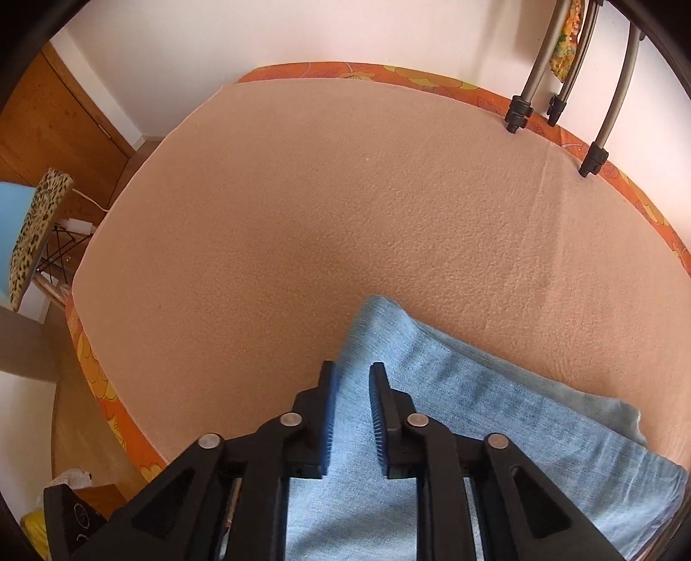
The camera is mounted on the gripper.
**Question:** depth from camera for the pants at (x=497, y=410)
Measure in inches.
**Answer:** around 5.6 in

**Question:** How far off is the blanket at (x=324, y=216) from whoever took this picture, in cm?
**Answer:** around 23.0 cm

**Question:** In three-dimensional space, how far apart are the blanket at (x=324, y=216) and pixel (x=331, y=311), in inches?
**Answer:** around 3.5 in

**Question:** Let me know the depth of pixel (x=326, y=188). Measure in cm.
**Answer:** around 24.0 cm

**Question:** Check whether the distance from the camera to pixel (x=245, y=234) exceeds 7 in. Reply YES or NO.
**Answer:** YES

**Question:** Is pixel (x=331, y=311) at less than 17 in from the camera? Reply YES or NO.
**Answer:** YES

